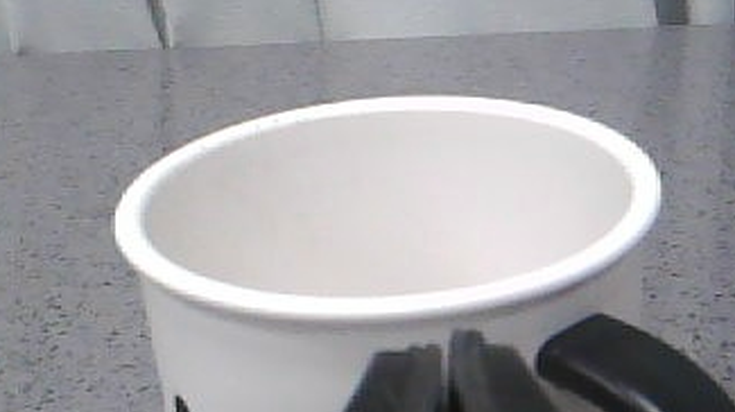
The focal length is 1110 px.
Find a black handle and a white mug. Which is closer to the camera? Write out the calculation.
Black handle: at (614, 365), depth ≈ 16.0 cm
White mug: at (308, 241), depth ≈ 23.9 cm
Depths: 16.0 < 23.9
Closer to the camera: black handle
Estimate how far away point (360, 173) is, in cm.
24.0
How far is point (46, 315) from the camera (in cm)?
34.1
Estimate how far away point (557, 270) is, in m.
0.167
